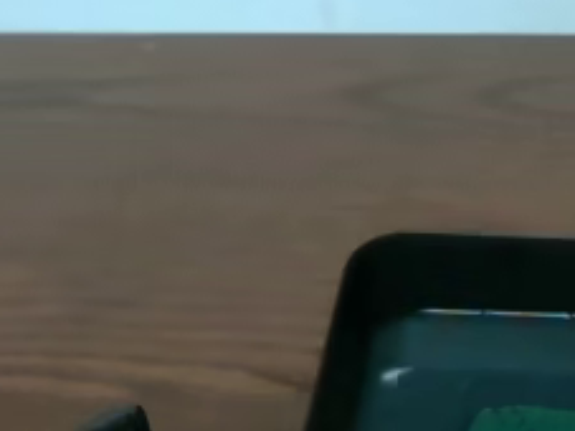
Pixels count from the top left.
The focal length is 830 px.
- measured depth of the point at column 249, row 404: 0.325 m
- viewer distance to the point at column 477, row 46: 0.561 m
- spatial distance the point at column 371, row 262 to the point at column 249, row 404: 0.071 m
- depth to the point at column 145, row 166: 0.473 m
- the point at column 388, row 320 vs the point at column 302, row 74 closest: the point at column 388, row 320
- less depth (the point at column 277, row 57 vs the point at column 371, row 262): the point at column 371, row 262
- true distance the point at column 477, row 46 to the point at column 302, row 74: 0.124 m
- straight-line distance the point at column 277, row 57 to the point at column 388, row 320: 0.279 m
